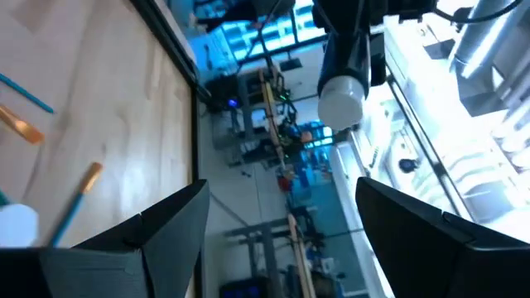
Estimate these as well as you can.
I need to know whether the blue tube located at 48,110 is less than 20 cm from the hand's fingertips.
No
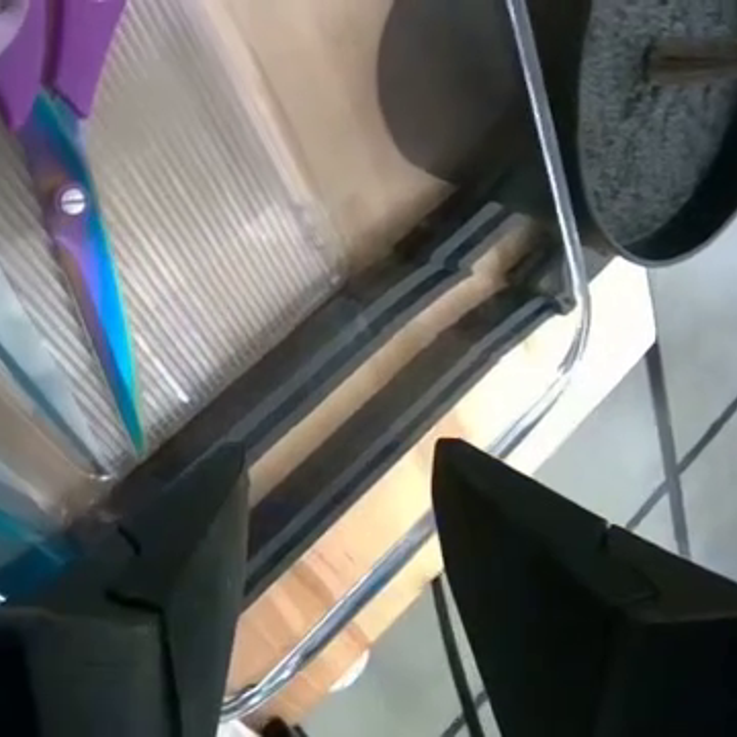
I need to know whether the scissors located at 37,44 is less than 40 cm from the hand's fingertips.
Yes
